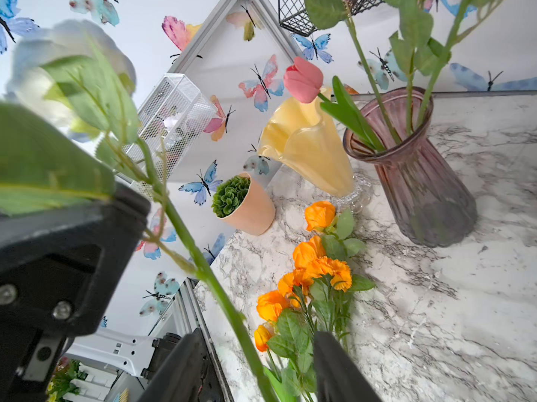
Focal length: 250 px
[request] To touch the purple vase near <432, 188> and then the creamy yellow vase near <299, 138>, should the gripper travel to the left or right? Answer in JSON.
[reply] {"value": "left"}
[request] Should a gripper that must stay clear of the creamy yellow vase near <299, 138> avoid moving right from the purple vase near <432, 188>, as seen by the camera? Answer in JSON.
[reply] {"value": "no"}
